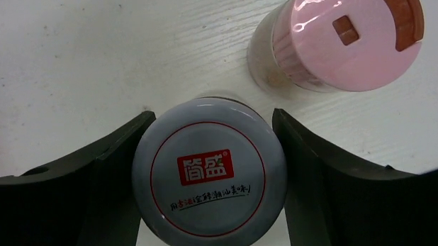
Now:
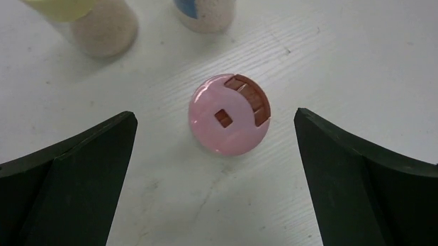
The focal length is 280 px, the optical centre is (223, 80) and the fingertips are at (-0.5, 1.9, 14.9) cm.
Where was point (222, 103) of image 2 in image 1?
[349, 6]
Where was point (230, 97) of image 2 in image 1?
out of view
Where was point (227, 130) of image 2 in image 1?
[349, 50]
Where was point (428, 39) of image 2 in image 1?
out of view
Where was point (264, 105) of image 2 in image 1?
[415, 20]
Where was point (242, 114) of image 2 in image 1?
[376, 28]
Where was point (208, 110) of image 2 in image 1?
[324, 14]
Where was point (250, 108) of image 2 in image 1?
[392, 22]
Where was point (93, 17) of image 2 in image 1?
out of view
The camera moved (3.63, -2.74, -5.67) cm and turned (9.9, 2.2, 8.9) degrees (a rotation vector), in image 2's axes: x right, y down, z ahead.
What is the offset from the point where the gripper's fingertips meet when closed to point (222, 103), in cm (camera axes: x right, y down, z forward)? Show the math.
Same point in image 1: (349, 6)
Lens distortion: small
With the camera's turn undone = (349, 6) rotated by (-9.9, -2.2, -8.9) degrees = (324, 40)
Parallax in x = 324 - 222 = 102 px
Pixels from centre = 324 - 223 = 101 px
Depth = (focal length * move right - pixels from centre * move ahead) / parallax = (280 * 3.63 - 101 * (-5.67)) / 102 = (1016.4 - (-572.67)) / 102 = 1589.07 / 102 = 15.6 cm
Right of the camera = (x - centre x) * depth / focal length = (222 - 223) * 15.6 / 280 = -0.1 cm
Down from the camera = (y - centre y) * depth / focal length = (103 - 80) * 15.6 / 280 = 1.3 cm
From the fingertips = (right, down, depth) - fingertips = (-0.1, 1.3, 15.6) - (-0.5, 1.9, 14.9) = (0.4, -0.6, 0.7) cm
Between the fingers? maybe
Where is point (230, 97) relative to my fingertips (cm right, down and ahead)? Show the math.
Same point in image 1: out of view, so can't triangulate
Depth: about 15.7 cm
Right of the camera = (x - centre x) * depth / focal length = (230 - 223) * 15.7 / 280 = 0.4 cm
Down from the camera = (y - centre y) * depth / focal length = (97 - 80) * 15.7 / 280 = 1.0 cm
From the fingertips = (right, down, depth) - fingertips = (0.4, 1.0, 15.7) - (-0.5, 1.9, 14.9) = (0.9, -0.9, 0.8) cm
Between the fingers? maybe
